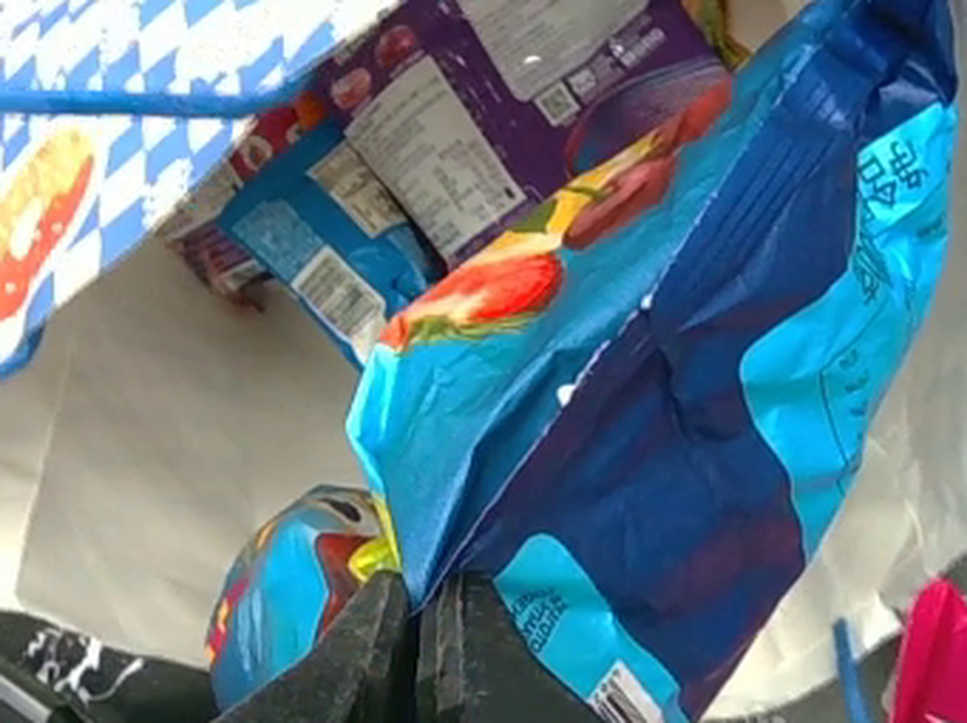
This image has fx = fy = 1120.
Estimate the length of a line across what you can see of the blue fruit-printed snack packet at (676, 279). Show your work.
Actual size: about 6.0 cm
Edges: (551, 198), (875, 408)
Size in pixels = sqrt((875 - 551)^2 + (408 - 198)^2) = 386 px
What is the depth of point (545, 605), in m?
0.141
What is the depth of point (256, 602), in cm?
16.5
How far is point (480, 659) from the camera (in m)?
0.105
